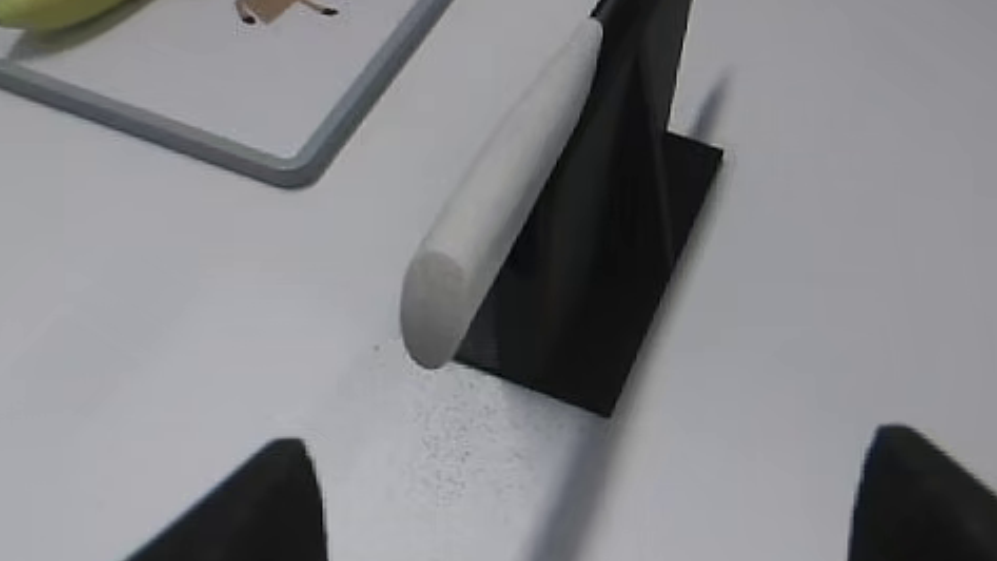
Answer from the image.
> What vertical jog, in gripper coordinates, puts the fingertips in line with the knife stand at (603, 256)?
down 8.5 centimetres
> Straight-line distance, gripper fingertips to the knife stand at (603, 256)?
30.5 centimetres
